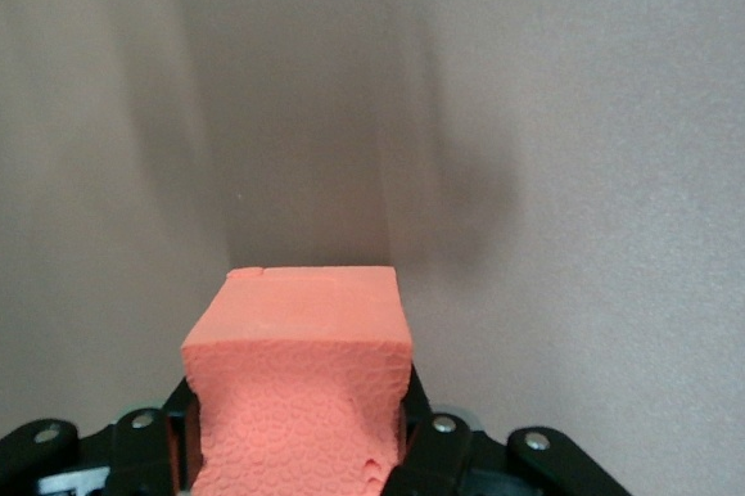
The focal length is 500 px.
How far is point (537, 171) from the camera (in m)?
0.160
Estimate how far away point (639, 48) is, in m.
0.143
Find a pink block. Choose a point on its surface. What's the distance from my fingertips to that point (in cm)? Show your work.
Where the fingertips would meet: at (306, 392), depth ≈ 16.4 cm
Pink block: at (298, 352), depth ≈ 12.5 cm
Forward = object depth - fingertip depth = 12.5 - 16.4 = -3.9 cm
Right of the fingertips ≈ 0.0 cm
Down from the fingertips ≈ -2.5 cm
Straight-line distance = √(forward² + right² + down²) = √((-3.9)² + 0.0² + (-2.5)²) = 4.6 cm
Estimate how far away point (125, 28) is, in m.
0.199
